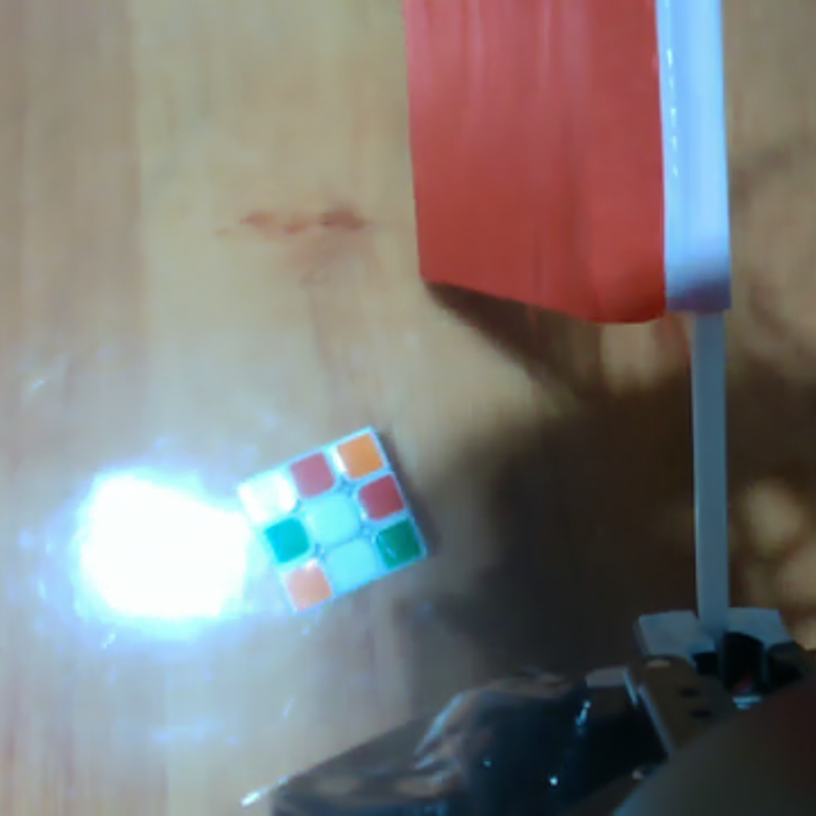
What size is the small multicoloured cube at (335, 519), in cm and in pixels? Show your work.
True span ≈ 5.2 cm
Edge pixels: (269, 548), (400, 491)
Span in the image = sqrt((400 - 269)^2 + (548 - 491)^2) = 143 px
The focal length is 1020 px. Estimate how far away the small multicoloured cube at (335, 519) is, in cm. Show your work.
Depth = focal length * true span / span in the image = 1020 * 5.2 / 143 = 37.1 cm
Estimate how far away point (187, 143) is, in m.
0.45
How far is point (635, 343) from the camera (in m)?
0.48
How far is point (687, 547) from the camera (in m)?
0.47
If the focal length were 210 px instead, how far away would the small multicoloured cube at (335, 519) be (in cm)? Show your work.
Depth = focal length * true span / span in the image = 210 * 5.2 / 143 = 7.6 cm
